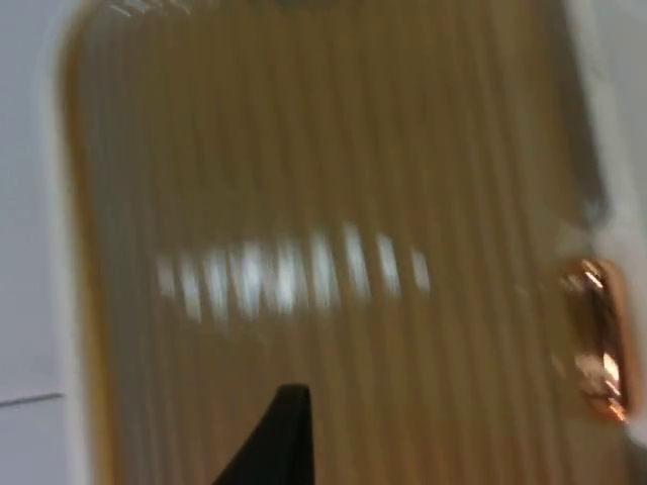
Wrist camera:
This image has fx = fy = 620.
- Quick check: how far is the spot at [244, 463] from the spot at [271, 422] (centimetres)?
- Looks like 1.4 centimetres.
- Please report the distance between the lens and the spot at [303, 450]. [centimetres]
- The camera is 13.7 centimetres from the spot at [303, 450].
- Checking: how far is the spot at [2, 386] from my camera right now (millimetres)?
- 428 millimetres, roughly.
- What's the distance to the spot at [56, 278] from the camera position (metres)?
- Its depth is about 0.454 metres.
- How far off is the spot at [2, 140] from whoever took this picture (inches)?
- 17.3 inches.
